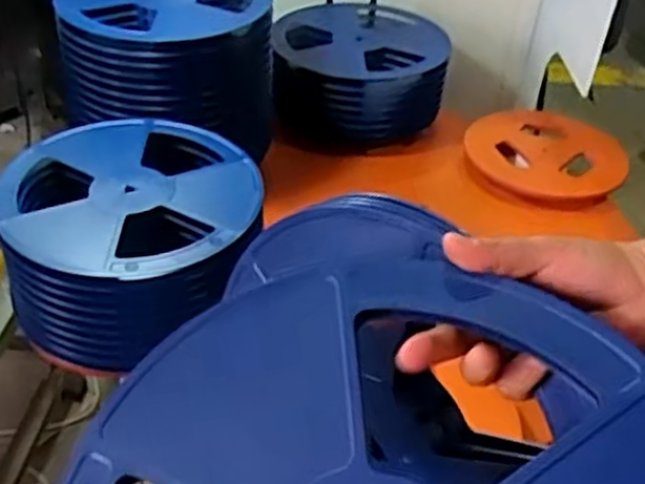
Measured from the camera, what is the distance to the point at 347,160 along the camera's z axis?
129.8cm

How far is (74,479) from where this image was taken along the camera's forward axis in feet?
1.271

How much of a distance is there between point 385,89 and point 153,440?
96.7 centimetres

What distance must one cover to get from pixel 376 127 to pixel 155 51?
1.378 ft

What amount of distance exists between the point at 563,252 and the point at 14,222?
25.17 inches

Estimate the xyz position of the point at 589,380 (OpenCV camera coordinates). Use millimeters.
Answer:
(126, 65, 376)

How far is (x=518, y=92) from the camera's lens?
1.646m

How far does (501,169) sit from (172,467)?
100.6 cm

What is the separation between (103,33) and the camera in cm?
101.0

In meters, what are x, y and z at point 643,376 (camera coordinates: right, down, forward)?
(0.149, 0.062, 0.372)

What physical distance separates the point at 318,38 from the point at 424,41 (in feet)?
0.584

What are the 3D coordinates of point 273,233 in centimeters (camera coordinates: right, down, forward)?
(-3.3, -0.6, 53.4)

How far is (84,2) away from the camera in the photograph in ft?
3.486

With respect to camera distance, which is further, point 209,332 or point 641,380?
point 209,332

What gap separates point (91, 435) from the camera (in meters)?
0.394

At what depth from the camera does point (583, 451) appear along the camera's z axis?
35.8 centimetres

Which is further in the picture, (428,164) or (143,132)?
(428,164)

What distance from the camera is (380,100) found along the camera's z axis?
4.208ft

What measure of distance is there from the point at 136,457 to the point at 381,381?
17.2cm

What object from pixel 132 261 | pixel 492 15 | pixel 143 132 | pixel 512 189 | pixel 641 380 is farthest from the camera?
pixel 492 15

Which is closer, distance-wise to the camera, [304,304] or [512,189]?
[304,304]

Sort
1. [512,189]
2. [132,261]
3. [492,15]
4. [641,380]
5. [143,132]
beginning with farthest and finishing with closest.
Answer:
[492,15] → [512,189] → [143,132] → [132,261] → [641,380]

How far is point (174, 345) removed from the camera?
0.416 m
